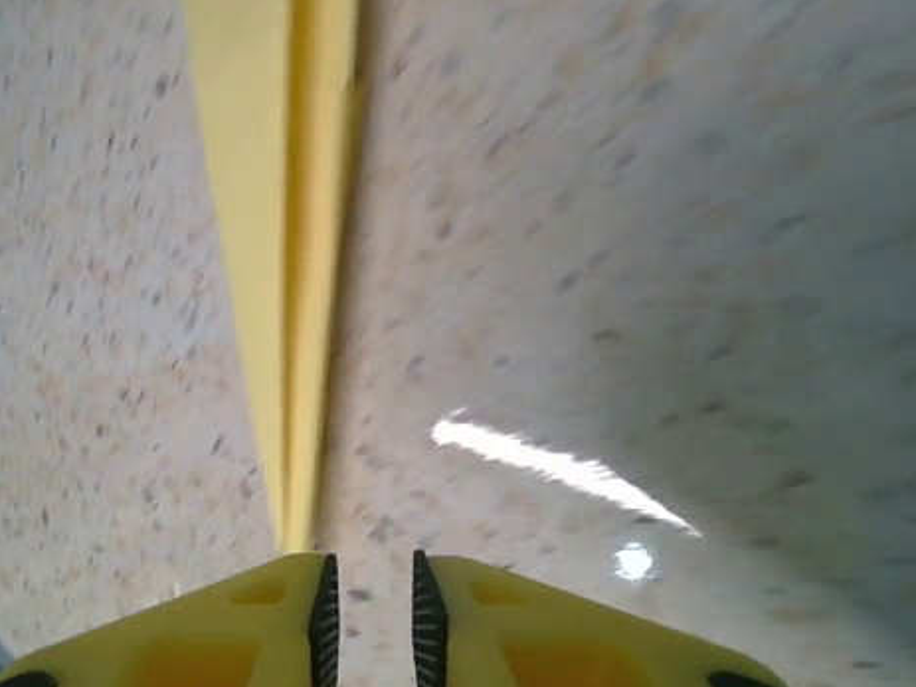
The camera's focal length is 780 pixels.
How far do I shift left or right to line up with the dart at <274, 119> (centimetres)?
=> left 1.8
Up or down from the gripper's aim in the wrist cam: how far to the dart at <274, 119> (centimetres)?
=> up 4.0
